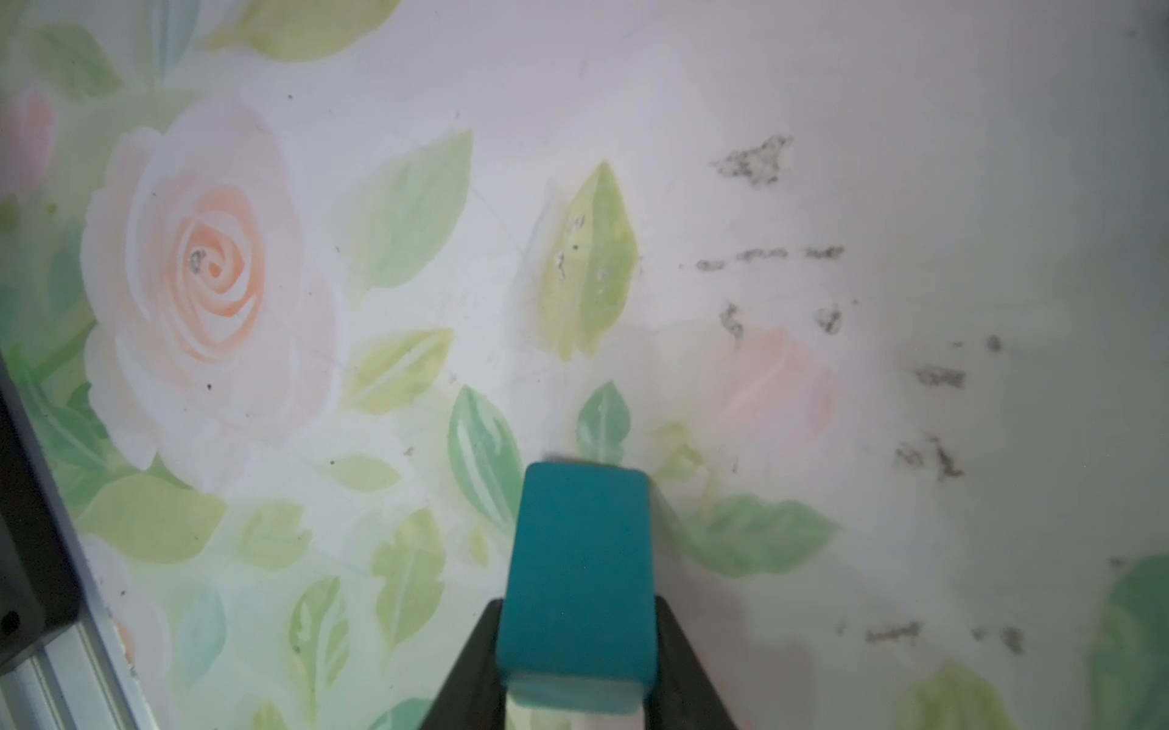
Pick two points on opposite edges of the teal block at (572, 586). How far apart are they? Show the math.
Actual span ~ 2.9 cm
Opposite edges: (507, 581), (653, 594)
Span in the image = sqrt((653 - 507)**2 + (594 - 581)**2) = 147 px
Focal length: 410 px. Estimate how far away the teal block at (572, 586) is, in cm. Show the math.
Distance = focal length * actual span / span in the image = 410 * 2.9 / 147 = 8.1 cm
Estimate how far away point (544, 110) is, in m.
0.100
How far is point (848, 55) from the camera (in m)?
0.085
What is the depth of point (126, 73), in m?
0.130
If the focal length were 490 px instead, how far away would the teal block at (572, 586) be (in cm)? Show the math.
Distance = focal length * actual span / span in the image = 490 * 2.9 / 147 = 9.7 cm
